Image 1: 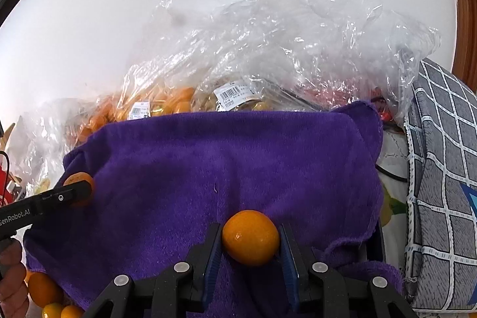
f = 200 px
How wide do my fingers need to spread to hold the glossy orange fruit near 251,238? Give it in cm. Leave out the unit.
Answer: 3.3
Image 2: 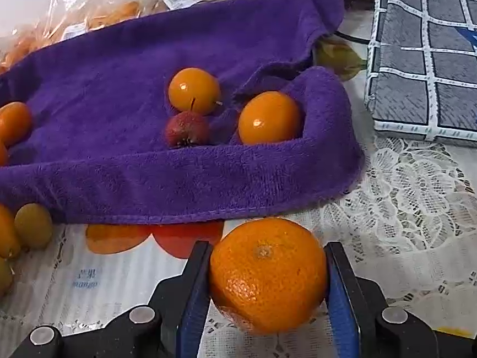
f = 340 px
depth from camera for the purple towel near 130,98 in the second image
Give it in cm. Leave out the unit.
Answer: 25.1
